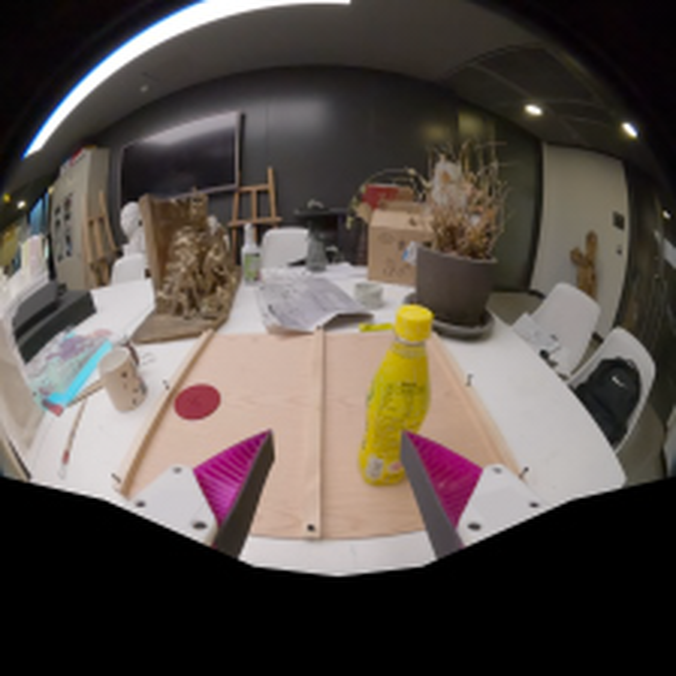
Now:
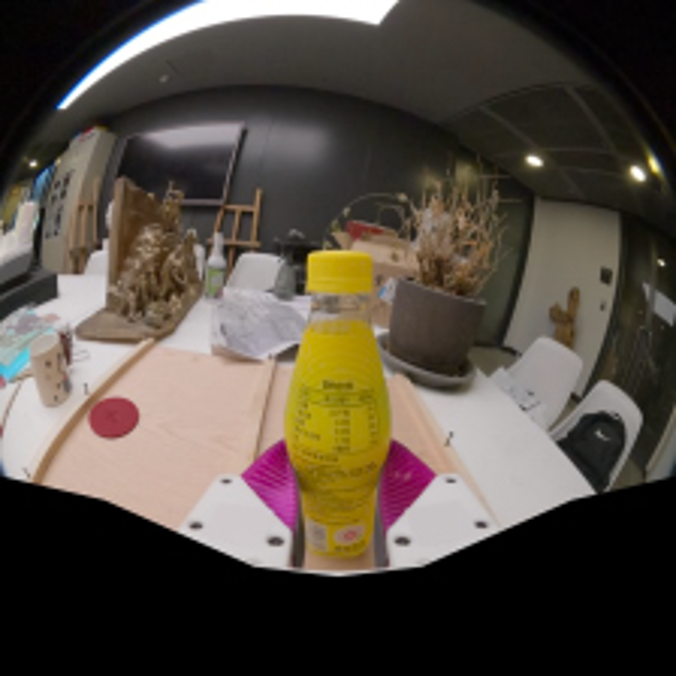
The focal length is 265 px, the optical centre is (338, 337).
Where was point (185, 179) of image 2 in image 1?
[193, 171]
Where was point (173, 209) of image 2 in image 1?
[200, 211]
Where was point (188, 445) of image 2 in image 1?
[268, 408]
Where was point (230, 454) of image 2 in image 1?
[303, 409]
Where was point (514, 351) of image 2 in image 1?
[540, 294]
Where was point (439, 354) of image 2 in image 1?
[459, 309]
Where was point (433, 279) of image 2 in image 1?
[448, 243]
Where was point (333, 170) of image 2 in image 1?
[339, 137]
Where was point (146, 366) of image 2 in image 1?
[213, 354]
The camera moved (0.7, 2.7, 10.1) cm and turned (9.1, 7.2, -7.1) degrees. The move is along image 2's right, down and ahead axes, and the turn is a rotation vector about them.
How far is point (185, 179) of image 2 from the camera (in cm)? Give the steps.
Same point in image 1: (193, 171)
Lens distortion: too large to triangulate
Depth ≈ 185.4 cm
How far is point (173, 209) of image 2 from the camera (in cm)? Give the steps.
Same point in image 1: (200, 211)
Lens distortion: too large to triangulate
Depth ≈ 61.2 cm
